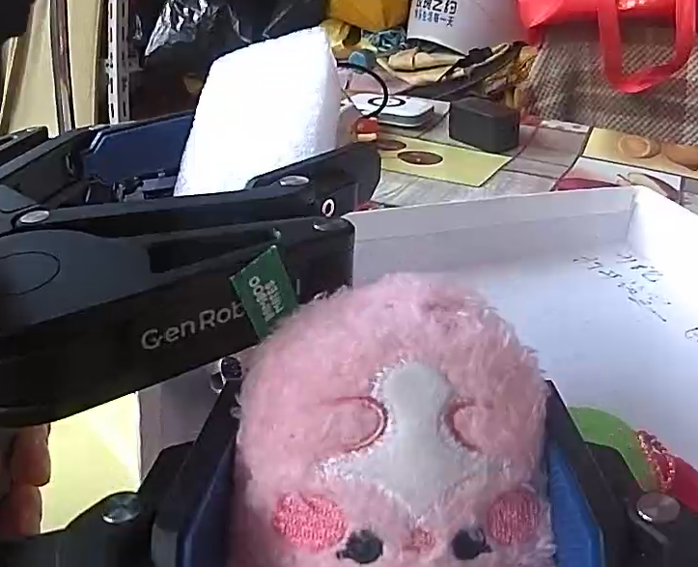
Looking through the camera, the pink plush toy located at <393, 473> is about 8.7 centimeters away.
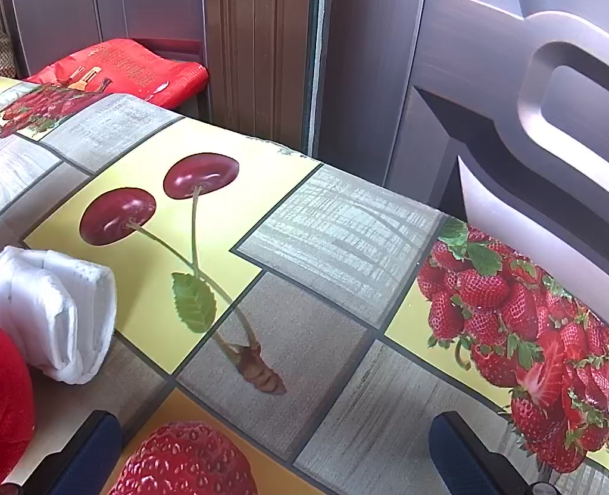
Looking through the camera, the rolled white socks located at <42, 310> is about 8.3 centimeters away.
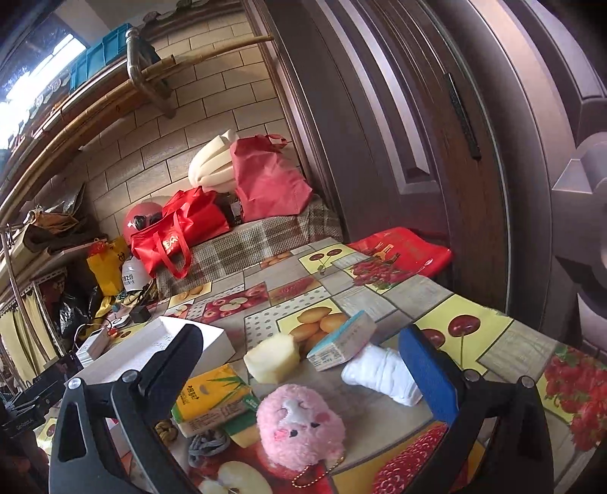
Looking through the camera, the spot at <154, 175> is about 100.3 centimeters away.
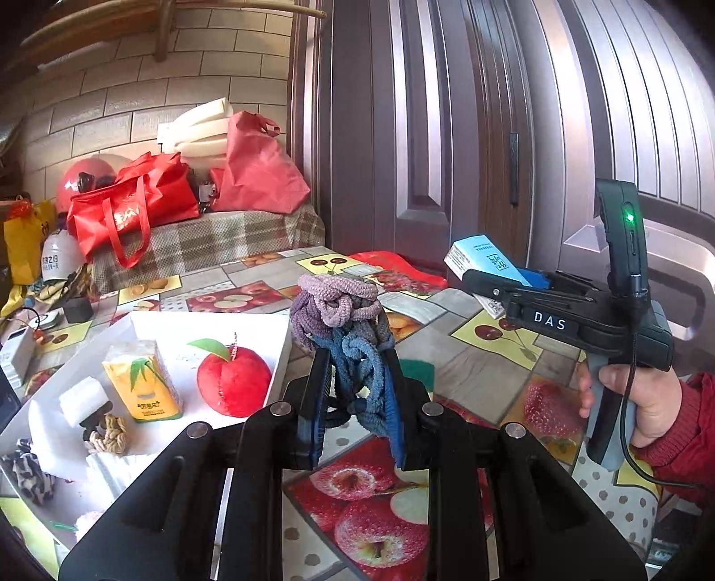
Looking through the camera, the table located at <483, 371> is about 26.4 centimeters away.
